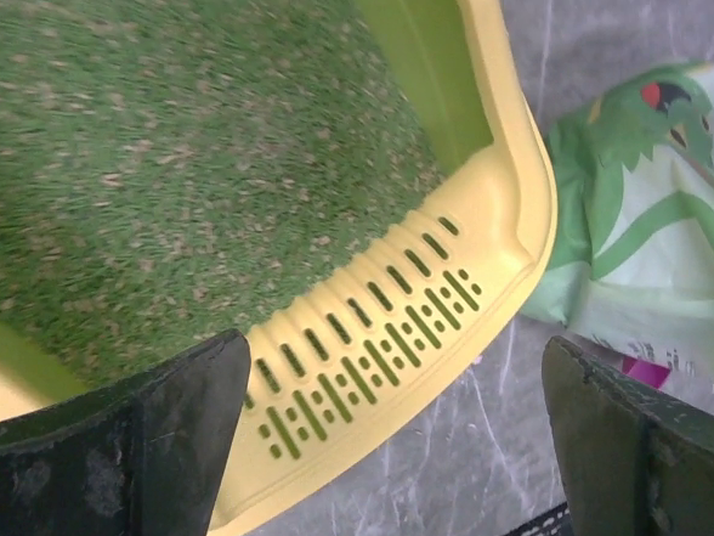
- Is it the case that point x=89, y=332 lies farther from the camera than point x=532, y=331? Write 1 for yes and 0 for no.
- 0
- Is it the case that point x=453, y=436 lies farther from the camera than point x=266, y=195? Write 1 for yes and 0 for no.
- 1
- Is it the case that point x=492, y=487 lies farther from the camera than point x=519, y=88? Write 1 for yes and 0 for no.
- 1
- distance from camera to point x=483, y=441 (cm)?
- That's 35.9 centimetres.
